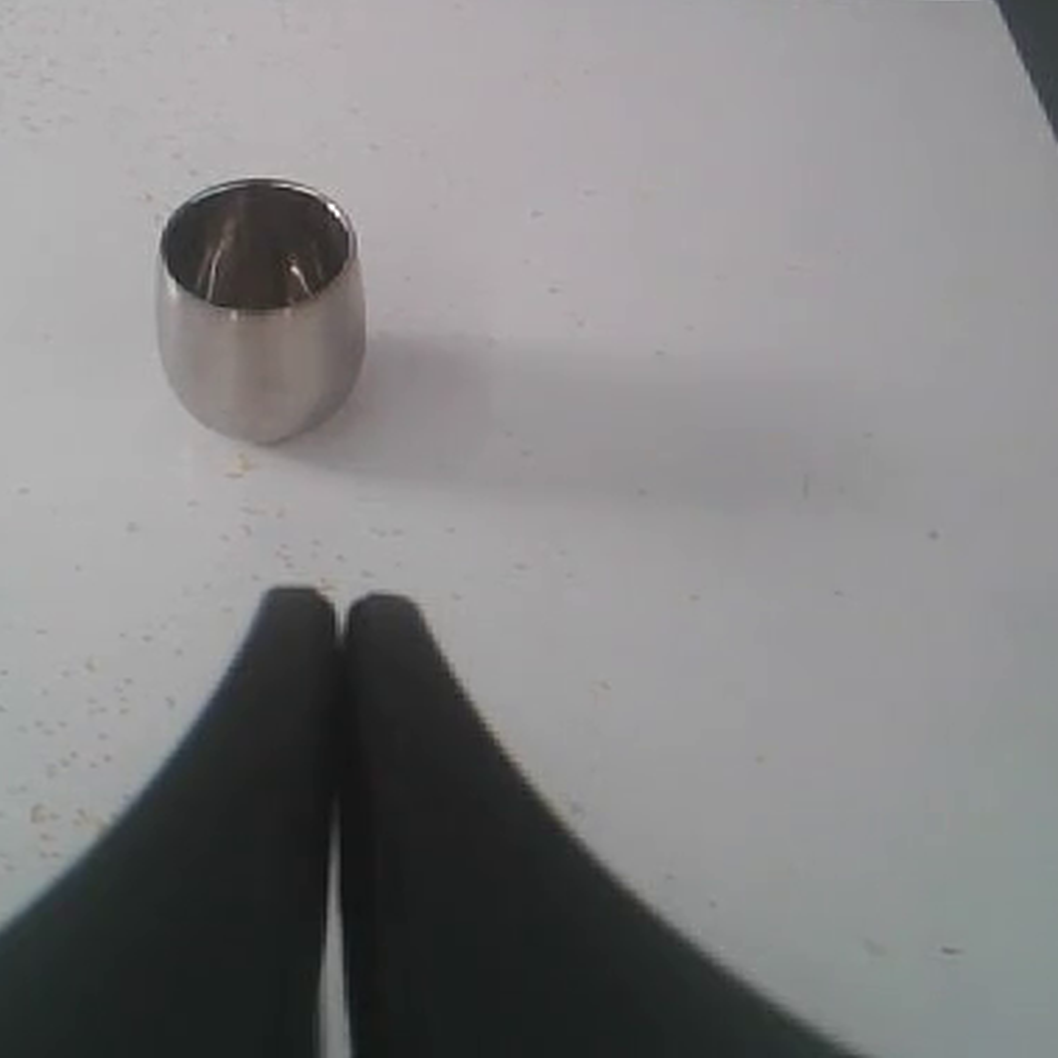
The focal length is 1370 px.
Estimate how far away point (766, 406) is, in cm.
51.3
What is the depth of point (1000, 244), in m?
0.572
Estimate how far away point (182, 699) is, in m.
0.433
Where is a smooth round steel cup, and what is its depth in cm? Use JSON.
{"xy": [261, 269], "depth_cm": 50.7}
